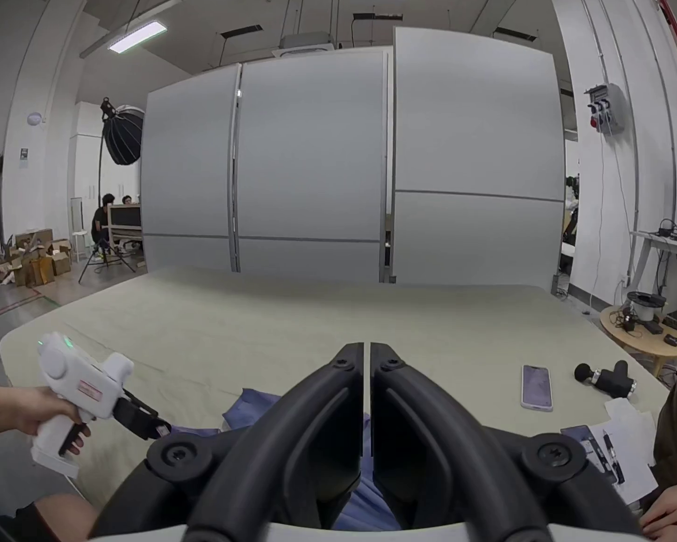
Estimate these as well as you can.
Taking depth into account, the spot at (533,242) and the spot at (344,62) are 1.69 meters apart.
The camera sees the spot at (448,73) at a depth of 1.21 meters.
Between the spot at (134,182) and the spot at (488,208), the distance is 7.49 meters.
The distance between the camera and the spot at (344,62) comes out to 1.31 meters.
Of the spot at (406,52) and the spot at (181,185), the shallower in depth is the spot at (406,52).
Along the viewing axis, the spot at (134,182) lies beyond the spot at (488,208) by 3.88 meters.
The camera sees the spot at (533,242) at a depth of 1.41 meters.
